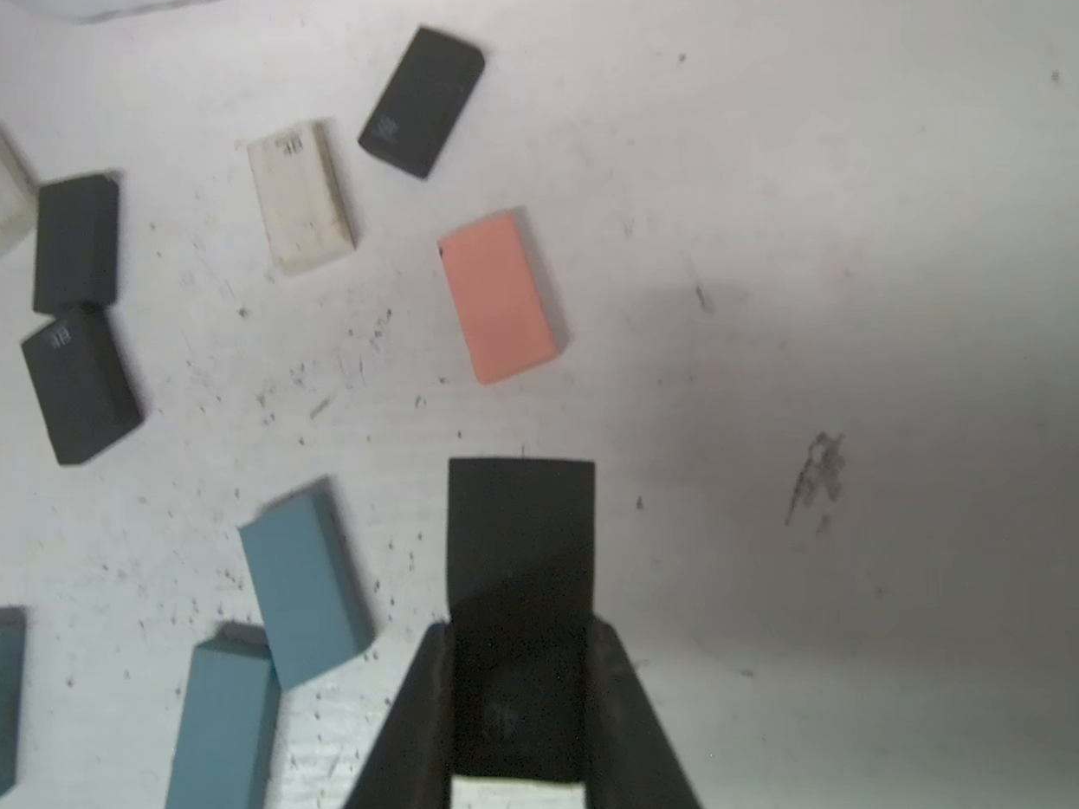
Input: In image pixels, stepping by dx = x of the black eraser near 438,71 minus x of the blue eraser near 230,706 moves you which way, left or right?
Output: right
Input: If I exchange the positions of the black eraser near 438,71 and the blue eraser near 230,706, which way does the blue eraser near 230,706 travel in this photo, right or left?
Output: right
